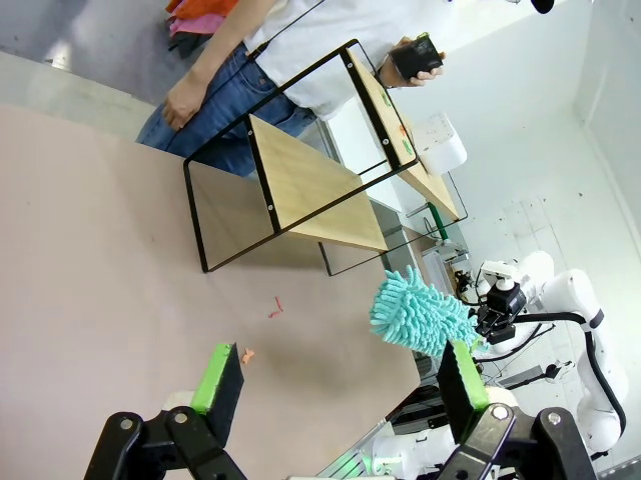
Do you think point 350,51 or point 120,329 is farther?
point 350,51

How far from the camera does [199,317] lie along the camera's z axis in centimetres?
50.4

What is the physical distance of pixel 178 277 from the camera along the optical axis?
0.502 meters

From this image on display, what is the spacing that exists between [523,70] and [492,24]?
72.8 centimetres

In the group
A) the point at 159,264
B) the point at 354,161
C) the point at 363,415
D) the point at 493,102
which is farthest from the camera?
the point at 493,102

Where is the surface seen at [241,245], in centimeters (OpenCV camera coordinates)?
(-14.4, 0.0, 65.3)

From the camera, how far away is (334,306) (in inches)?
33.24

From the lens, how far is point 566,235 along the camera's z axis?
3139mm

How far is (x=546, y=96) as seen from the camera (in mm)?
2797

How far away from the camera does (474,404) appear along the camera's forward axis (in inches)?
3.87

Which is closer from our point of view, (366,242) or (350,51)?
(350,51)

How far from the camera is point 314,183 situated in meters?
0.621

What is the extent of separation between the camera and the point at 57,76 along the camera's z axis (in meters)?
1.041

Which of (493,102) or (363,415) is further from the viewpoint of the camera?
(493,102)

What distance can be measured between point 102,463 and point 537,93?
3.682 metres

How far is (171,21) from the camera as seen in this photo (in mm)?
1717

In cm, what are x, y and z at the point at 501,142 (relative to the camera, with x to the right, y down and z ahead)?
(199.0, -113.4, 354.8)

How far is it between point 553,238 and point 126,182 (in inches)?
151.40

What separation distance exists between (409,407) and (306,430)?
196.9 centimetres

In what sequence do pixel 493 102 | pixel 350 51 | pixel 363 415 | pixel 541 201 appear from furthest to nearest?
pixel 541 201, pixel 493 102, pixel 363 415, pixel 350 51

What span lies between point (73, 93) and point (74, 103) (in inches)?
2.14

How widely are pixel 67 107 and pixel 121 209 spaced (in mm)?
1026

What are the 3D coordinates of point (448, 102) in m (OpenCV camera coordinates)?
(1.055, -1.182, 2.714)
